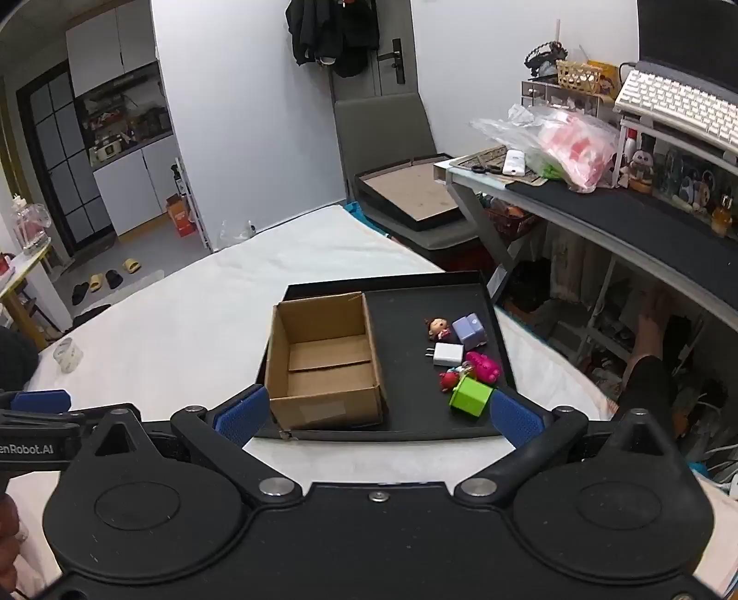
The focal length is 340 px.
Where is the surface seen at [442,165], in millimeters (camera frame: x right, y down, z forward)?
(129, -284, 650)

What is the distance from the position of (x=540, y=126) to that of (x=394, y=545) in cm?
68.0

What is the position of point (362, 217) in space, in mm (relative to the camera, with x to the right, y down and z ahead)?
(-50, -274, 1047)

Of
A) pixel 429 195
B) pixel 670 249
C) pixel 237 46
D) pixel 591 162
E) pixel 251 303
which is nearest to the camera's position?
pixel 670 249

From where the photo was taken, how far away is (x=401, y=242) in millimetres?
963

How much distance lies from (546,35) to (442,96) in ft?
1.690

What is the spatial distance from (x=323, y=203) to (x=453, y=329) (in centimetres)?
164.5

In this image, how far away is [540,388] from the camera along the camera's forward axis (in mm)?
485

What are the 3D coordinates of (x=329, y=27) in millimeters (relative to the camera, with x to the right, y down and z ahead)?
(-214, -1216, 1136)

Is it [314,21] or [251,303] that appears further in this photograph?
[314,21]

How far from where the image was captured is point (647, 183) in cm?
50.8

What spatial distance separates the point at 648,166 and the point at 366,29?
4.177 feet

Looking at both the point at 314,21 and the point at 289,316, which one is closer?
the point at 289,316

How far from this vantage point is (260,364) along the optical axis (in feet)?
1.927

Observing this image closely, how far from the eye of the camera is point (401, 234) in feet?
3.092

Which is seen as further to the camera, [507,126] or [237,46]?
[237,46]

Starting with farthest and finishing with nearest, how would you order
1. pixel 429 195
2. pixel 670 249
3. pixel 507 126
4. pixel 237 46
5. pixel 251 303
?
1. pixel 237 46
2. pixel 429 195
3. pixel 251 303
4. pixel 507 126
5. pixel 670 249

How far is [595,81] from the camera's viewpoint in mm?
531

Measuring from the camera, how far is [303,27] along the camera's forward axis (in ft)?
3.767

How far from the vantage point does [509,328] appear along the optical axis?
0.588 m

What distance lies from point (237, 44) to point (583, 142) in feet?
5.454

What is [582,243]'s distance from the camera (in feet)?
2.401

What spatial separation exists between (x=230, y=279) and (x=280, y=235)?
21.7 cm
